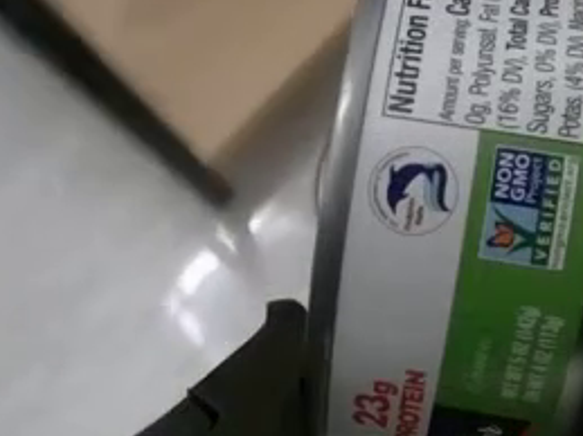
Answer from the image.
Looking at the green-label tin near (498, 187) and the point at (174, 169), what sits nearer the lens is the green-label tin near (498, 187).
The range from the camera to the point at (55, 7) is 29 cm.
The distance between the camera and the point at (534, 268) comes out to 7 cm.
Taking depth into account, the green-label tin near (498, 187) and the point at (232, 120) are 20 cm apart.
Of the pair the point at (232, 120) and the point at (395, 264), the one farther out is the point at (232, 120).
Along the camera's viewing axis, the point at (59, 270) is 31 cm out.
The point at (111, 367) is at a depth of 30 cm.
